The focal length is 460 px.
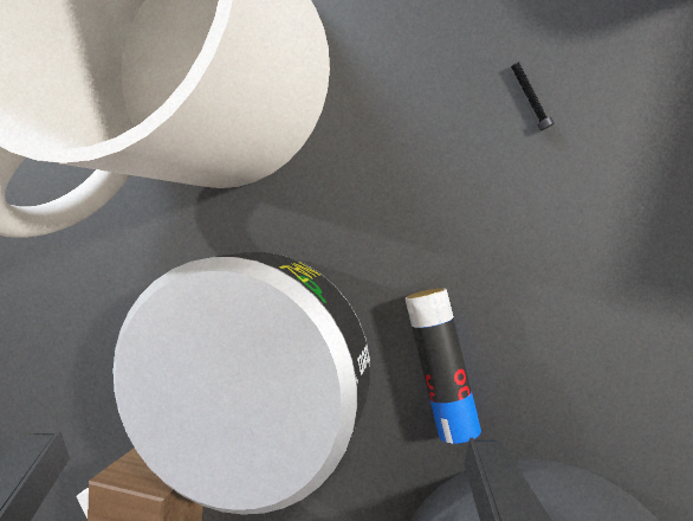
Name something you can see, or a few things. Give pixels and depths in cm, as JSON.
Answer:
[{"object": "bolt", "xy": [532, 97], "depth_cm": 15.0}, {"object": "can", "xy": [241, 380], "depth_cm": 14.3}, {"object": "cube", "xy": [137, 519], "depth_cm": 16.0}, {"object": "battery", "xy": [442, 365], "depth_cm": 15.1}, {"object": "mug", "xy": [116, 62], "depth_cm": 17.4}]

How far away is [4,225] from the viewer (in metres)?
0.135

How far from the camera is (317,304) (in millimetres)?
140

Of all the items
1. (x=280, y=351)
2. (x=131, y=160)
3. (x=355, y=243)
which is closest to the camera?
(x=131, y=160)

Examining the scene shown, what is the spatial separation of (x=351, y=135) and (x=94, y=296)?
126 millimetres

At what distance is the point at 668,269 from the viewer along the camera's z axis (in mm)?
148

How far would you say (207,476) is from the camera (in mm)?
148

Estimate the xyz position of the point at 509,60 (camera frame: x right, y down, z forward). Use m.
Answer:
(0.054, -0.066, 0.153)

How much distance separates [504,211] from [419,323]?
4.8cm

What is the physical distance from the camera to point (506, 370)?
6.33 inches

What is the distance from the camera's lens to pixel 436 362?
0.151 m

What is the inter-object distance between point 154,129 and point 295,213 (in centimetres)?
7.7

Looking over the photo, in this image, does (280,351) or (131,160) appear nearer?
(131,160)

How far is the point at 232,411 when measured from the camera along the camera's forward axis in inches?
5.69

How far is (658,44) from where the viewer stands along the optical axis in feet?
0.473

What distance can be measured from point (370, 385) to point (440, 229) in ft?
0.205

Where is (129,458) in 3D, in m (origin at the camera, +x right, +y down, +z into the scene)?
(-0.085, 0.078, 0.180)
